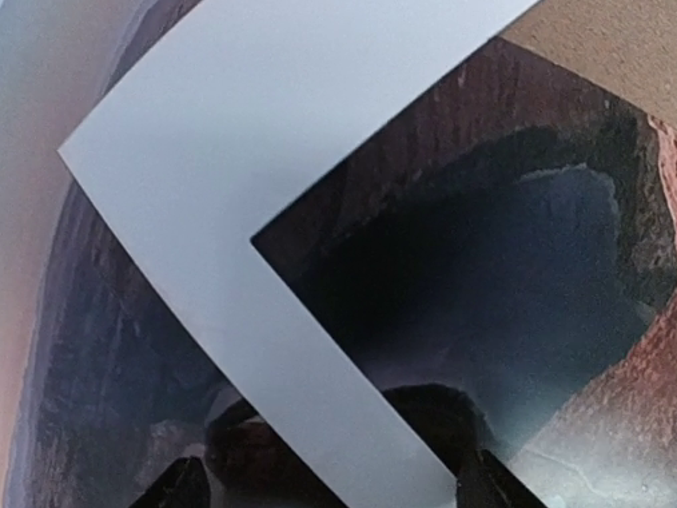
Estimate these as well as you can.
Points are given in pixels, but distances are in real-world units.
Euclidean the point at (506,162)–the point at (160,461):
0.110m
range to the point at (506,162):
0.090m
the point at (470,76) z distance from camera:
0.090m
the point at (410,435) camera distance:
0.098m
